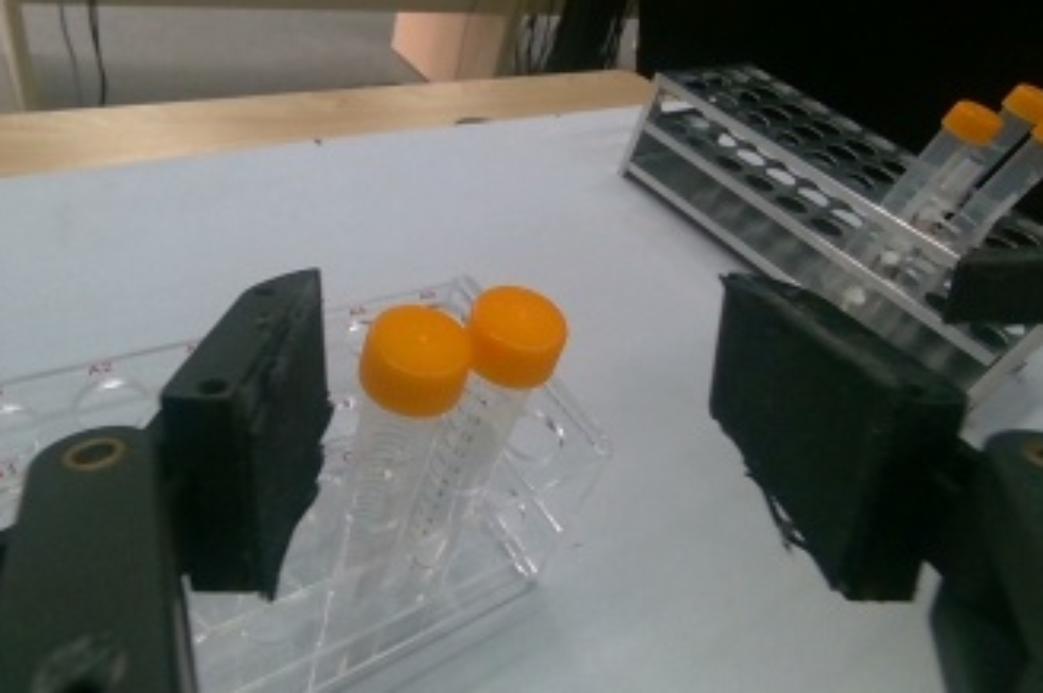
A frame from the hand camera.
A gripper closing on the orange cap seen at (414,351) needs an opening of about 0.02 meters.
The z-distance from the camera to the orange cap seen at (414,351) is 0.13 meters.
